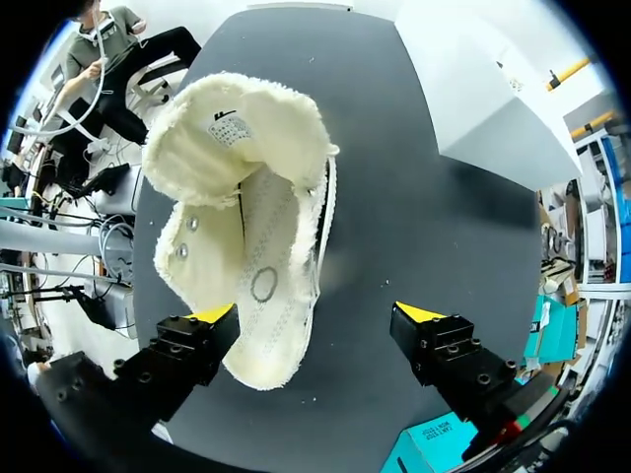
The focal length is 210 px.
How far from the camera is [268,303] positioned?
0.583ft

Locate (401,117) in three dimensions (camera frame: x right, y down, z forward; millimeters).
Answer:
(108, -150, 221)

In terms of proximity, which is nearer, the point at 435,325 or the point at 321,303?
the point at 435,325

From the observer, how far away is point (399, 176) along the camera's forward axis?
0.212 m

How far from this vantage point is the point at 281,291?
18.0 cm

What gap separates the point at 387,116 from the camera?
21.9 cm

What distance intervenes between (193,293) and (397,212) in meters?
0.199

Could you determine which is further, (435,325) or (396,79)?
(396,79)

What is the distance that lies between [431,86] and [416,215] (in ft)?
0.655

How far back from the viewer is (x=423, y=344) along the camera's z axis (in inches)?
2.72

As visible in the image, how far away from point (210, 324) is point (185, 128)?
91 millimetres

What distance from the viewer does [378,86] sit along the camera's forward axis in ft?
0.735

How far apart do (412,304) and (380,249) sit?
0.237 ft

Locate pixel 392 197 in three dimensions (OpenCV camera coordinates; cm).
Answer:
(8.0, -4.0, 20.9)

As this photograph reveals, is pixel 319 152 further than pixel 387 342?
No

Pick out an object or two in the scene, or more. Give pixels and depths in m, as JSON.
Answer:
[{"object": "shoe", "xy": [247, 227], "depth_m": 0.184}]

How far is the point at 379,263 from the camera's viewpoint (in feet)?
0.662

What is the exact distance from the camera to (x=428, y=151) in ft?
0.720
